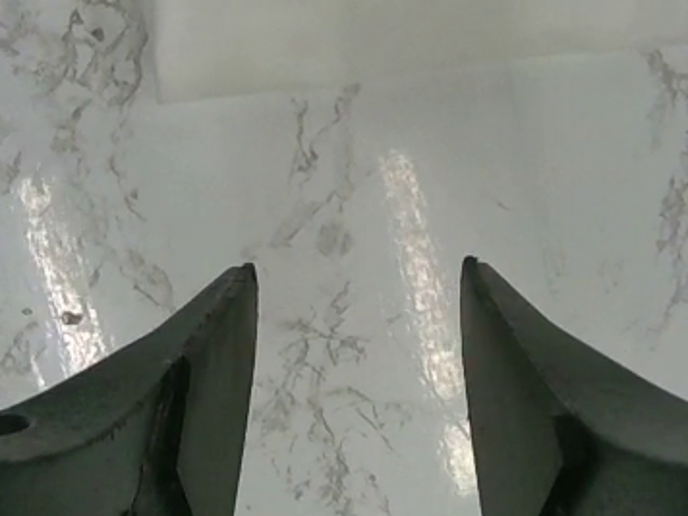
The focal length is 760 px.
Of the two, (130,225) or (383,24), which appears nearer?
(383,24)

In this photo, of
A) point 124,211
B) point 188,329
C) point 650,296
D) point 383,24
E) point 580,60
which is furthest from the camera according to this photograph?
point 650,296

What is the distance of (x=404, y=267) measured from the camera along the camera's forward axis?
11.17 inches

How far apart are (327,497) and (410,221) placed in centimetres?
10.8

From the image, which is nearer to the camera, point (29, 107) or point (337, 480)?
point (29, 107)

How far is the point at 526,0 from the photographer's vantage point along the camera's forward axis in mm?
245

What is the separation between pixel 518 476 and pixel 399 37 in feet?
0.591

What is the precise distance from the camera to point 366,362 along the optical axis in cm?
28.7

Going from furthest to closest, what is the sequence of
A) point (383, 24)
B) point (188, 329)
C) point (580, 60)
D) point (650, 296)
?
point (650, 296)
point (580, 60)
point (383, 24)
point (188, 329)

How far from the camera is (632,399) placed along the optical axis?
0.083 metres

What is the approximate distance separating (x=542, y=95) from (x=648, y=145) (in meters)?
0.050

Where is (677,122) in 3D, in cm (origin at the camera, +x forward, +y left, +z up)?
(29.4, -13.3, 5.4)

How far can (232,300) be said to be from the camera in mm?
124

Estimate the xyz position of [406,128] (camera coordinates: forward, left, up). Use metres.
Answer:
(0.275, -0.023, 0.048)

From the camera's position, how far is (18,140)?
253mm

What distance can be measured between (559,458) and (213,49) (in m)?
0.189

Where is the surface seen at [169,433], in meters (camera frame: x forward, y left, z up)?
(0.085, 0.019, -0.019)

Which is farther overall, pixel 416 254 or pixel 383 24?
pixel 416 254

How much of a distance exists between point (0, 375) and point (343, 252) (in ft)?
0.409

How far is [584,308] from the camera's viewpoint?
300mm

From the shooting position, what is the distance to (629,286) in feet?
0.990

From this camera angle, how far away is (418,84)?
273 mm

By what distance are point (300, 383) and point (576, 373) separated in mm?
200
